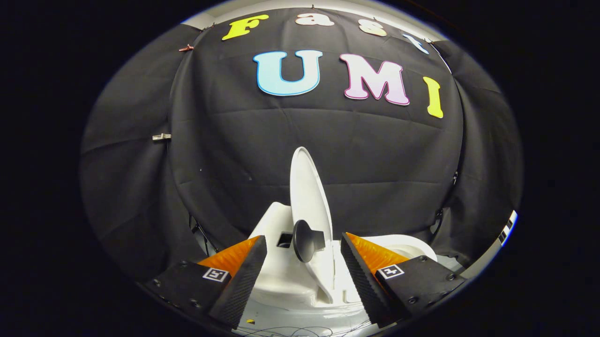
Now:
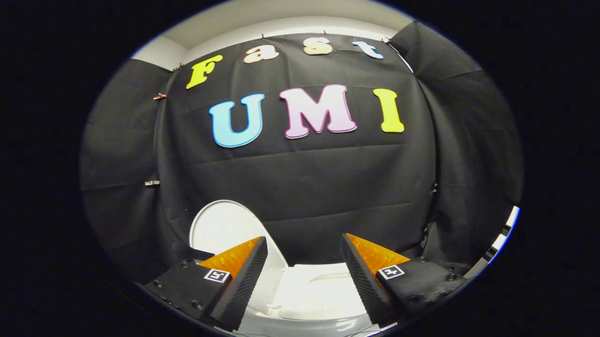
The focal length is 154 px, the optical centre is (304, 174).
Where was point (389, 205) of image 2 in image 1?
[421, 182]
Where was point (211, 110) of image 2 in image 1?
[256, 58]
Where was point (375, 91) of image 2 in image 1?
[424, 78]
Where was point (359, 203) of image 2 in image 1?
[399, 175]
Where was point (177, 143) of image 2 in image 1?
[204, 90]
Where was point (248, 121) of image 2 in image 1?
[304, 73]
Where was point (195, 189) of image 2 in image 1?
[220, 141]
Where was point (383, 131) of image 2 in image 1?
[428, 113]
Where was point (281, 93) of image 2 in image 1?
[341, 55]
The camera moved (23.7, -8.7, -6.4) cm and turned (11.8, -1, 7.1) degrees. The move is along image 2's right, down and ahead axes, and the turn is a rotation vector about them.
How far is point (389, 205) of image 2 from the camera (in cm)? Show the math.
Match in image 1: (421, 182)
Lens distortion: too large to triangulate
Depth by eye ~ 75.0 cm
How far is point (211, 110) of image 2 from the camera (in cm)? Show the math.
Match in image 1: (256, 58)
Lens distortion: too large to triangulate
Depth by eye ~ 69.5 cm
